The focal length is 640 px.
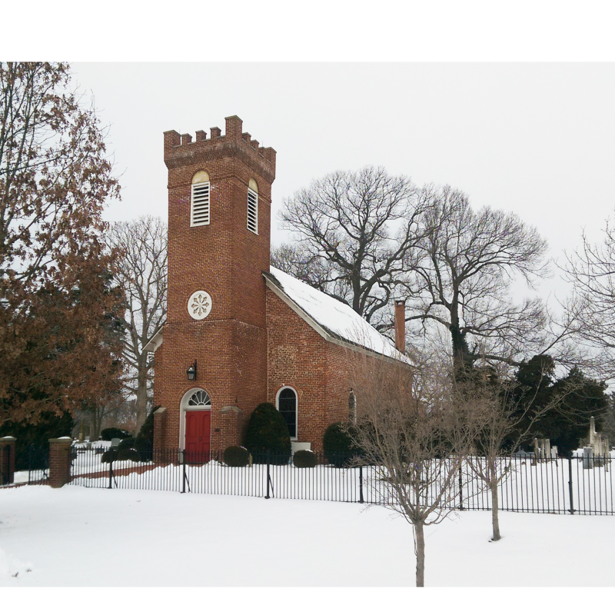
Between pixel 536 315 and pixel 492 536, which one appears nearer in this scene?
pixel 492 536

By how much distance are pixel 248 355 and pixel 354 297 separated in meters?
22.8

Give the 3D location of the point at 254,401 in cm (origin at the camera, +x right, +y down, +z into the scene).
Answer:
(-200, 358, 2439)

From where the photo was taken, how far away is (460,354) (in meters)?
30.5

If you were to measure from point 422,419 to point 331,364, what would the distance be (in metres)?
12.3

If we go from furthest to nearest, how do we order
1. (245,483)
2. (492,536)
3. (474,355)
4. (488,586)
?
(474,355) > (245,483) > (492,536) > (488,586)

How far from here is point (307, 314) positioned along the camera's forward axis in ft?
81.1

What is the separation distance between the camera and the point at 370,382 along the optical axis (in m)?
17.3

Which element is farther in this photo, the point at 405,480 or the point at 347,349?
the point at 347,349

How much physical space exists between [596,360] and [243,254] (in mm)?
14018

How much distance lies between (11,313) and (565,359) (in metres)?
28.8

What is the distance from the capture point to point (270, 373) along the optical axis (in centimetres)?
2538

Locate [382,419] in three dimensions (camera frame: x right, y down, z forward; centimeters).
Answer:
(128, 191, 1096)

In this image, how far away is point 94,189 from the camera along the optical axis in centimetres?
1274

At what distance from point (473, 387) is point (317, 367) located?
7162 mm

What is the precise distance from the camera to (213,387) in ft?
76.3

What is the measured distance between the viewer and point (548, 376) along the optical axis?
90.4 feet

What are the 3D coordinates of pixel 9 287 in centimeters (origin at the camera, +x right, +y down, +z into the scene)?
(-533, -36, 1147)

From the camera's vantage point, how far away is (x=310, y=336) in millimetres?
24828

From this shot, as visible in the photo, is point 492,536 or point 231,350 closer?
point 492,536

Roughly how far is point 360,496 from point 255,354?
10230 mm

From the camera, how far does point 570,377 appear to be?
2205 cm

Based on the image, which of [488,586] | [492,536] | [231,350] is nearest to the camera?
[488,586]
